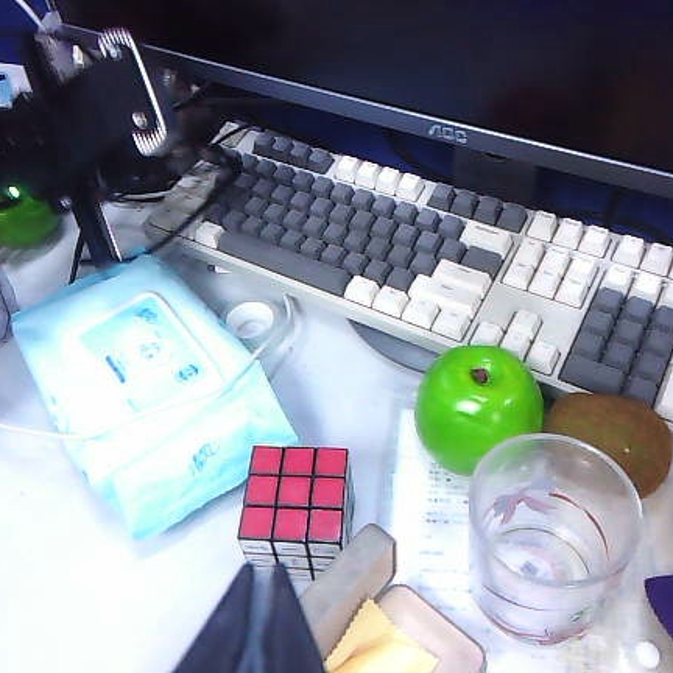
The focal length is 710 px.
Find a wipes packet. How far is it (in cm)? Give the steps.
Pixel: (134, 362)
Endpoints: (71, 432), (236, 338)
Span in the image = √((236 − 71)² + (432 − 338)²) = 190 px
Real span ≈ 12.3 cm
Depth = focal length × real span / span in the image = 710 × 12.3 / 190 = 46.0 cm
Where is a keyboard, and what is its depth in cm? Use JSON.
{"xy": [441, 267], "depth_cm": 52.2}
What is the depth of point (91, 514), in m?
0.460
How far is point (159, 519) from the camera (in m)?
0.431
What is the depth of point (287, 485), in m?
0.403
